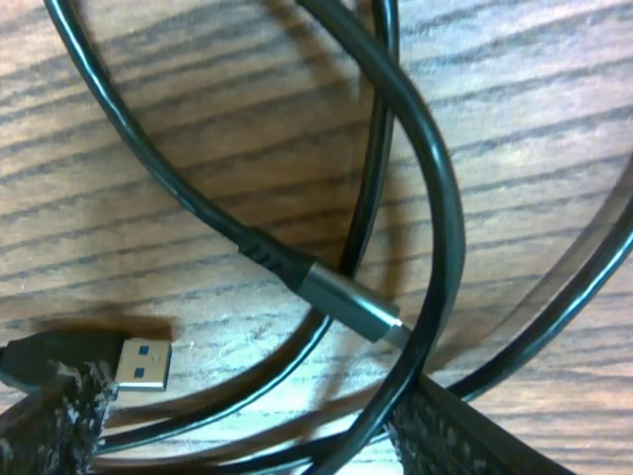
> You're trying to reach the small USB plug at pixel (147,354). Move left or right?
left
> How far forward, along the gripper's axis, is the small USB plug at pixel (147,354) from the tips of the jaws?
13 mm
